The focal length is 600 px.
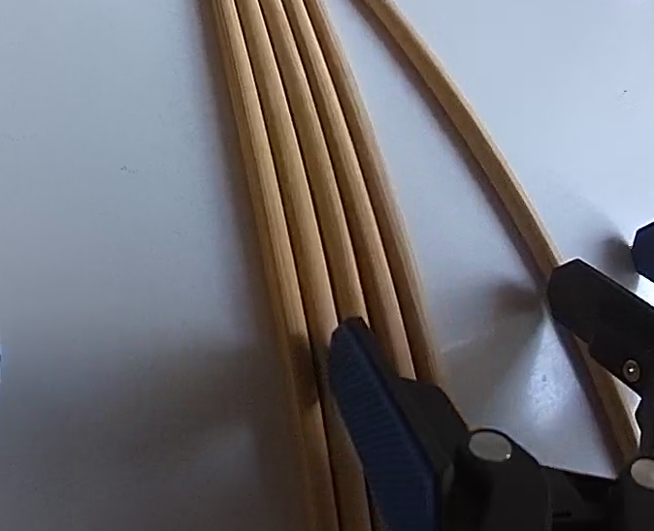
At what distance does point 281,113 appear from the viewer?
0.148m

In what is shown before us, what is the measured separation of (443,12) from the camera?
0.186m

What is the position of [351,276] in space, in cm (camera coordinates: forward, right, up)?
(14.2, 0.6, -0.3)

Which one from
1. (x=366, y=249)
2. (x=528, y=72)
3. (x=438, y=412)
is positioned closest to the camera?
(x=438, y=412)

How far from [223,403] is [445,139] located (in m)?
0.097

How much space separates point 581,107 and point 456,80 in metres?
0.055

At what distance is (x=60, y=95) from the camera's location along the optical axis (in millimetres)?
134

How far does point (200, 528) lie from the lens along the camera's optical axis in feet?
0.394

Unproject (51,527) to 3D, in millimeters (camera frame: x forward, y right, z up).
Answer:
(109, -54, -59)

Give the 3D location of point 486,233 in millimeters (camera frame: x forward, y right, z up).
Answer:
(165, 46, 8)

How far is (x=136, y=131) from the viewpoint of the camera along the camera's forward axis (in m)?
0.138

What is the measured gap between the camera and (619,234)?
185mm

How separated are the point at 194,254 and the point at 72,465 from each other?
0.056 metres

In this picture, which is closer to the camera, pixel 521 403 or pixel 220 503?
pixel 220 503

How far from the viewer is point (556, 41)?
0.203 m

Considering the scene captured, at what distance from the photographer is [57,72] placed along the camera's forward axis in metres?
0.135

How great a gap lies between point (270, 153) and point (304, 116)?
0.014 metres

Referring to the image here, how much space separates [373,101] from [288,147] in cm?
3.4

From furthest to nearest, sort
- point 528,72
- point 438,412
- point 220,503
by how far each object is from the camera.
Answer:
point 528,72
point 220,503
point 438,412

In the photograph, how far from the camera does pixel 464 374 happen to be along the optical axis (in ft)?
0.496

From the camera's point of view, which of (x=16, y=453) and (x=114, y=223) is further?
(x=114, y=223)

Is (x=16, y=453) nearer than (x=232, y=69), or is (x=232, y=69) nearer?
(x=16, y=453)
